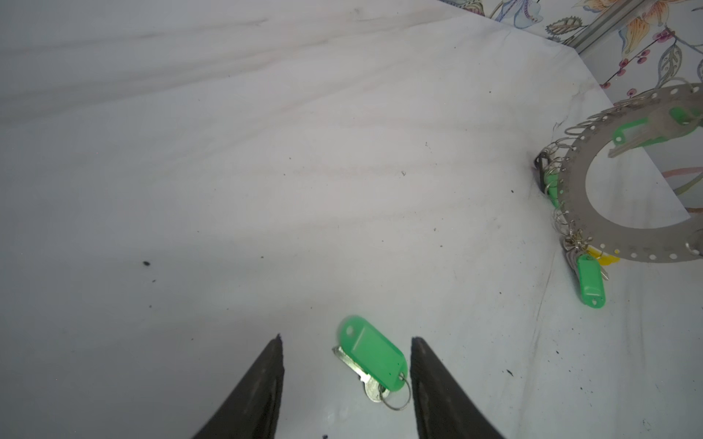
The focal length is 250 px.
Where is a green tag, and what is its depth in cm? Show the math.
Pixel: (364, 343)
Endpoints: (342, 324), (400, 377)
Size in pixels = √((400 − 342)² + (377 − 324)²) = 79 px
True size ≈ 4.6 cm
Distance from the camera = focal length × true size / size in pixels = 250 × 4.6 / 79 = 14.6 cm
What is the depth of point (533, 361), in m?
0.195
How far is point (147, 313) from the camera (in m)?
0.120
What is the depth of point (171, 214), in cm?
13.9
